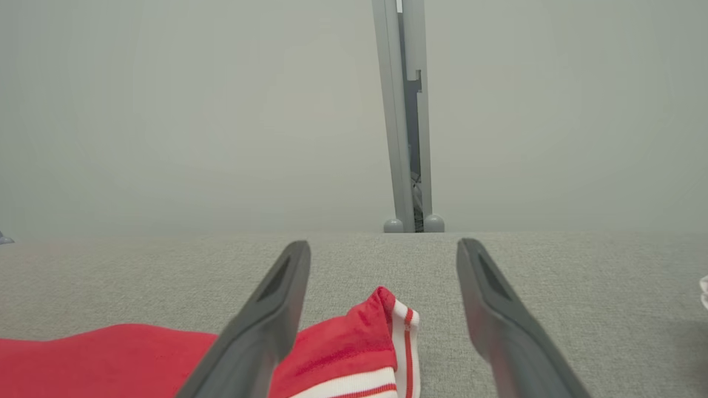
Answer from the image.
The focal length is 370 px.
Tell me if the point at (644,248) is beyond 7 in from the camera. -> yes
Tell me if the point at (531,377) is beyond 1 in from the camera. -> yes
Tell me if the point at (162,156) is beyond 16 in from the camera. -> yes
